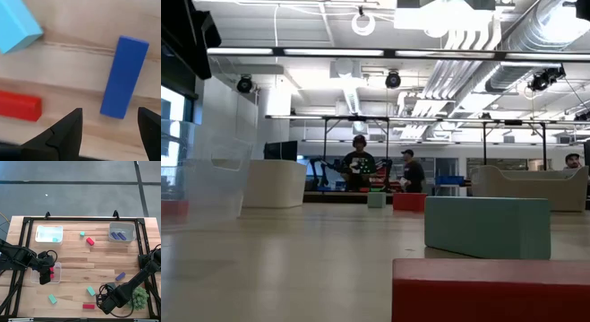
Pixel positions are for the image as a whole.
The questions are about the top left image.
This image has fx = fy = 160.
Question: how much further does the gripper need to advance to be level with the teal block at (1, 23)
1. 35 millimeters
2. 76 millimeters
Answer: 1.

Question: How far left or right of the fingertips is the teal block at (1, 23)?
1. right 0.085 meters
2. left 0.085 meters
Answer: 2.

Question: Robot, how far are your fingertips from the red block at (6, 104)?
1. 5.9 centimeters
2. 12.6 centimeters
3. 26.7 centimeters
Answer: 2.

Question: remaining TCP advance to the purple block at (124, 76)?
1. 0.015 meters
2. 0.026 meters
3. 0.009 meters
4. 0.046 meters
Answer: 4.

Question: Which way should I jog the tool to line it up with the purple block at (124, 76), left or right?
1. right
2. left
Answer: 1.

